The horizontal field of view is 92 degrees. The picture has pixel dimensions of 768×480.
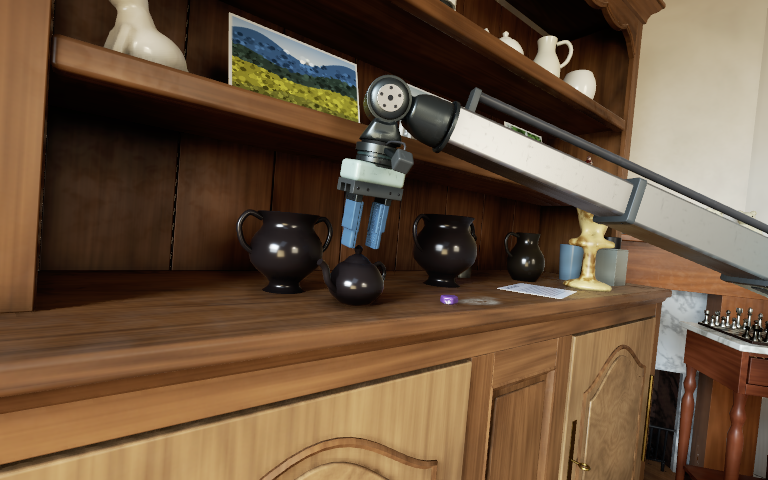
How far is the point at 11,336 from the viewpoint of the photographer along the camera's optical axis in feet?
1.09

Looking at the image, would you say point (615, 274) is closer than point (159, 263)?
No

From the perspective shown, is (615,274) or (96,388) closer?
(96,388)

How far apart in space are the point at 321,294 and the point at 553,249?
125.6 cm

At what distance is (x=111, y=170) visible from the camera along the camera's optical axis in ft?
2.29

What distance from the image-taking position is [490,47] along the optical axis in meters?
0.86

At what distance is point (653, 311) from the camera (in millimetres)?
1265

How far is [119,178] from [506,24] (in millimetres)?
1376

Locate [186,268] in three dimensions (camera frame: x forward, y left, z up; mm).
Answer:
(788, 421, -61)

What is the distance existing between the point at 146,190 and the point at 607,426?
4.306 feet

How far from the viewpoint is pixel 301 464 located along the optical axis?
46.2 centimetres

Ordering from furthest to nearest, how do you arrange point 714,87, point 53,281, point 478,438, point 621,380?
1. point 714,87
2. point 621,380
3. point 478,438
4. point 53,281

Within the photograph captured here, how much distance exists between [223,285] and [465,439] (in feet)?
1.70

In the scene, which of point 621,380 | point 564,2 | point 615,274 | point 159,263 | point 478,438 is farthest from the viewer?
point 564,2

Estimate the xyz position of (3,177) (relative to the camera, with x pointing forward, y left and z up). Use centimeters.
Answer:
(38.7, 39.9, 6.5)

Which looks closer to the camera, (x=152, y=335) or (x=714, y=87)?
(x=152, y=335)

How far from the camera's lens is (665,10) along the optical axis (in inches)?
74.34

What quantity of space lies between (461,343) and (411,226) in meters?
0.58

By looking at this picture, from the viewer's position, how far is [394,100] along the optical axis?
1.753ft

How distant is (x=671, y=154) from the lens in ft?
6.17

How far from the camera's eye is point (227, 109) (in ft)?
1.72

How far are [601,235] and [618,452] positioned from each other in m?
0.67

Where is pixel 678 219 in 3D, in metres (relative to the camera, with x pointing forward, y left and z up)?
(0.637, -0.508, 0.035)
